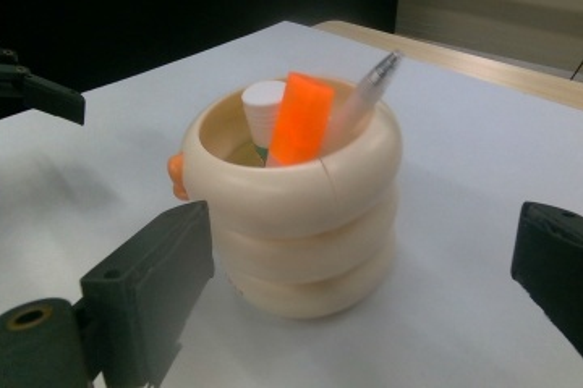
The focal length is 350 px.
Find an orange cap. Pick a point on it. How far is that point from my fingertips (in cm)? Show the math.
Where the fingertips would meet: pixel (357, 220), depth ≈ 11.2 cm
Orange cap: pixel (308, 96), depth ≈ 15.0 cm
Forward = object depth − fingertip depth = 15.0 − 11.2 = 3.8 cm
Right of the fingertips ≈ -1.8 cm
Down from the fingertips ≈ -5.1 cm
Straight-line distance = √(forward² + right² + down²) = √(3.8² + (-1.8)² + (-5.1)²) = 6.6 cm
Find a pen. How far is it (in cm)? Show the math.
Location: (371, 86)
Opposite edges: (349, 93), (371, 108)
Span in pixels = √((371 − 349)² + (108 − 93)²) = 27 px
Real span ≈ 1.1 cm
Distance from the camera = focal length × real span / span in pixels = 350 × 1.1 / 27 = 14.3 cm
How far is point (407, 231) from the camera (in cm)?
22.7
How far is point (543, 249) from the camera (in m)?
0.084
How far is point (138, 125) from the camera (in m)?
0.359
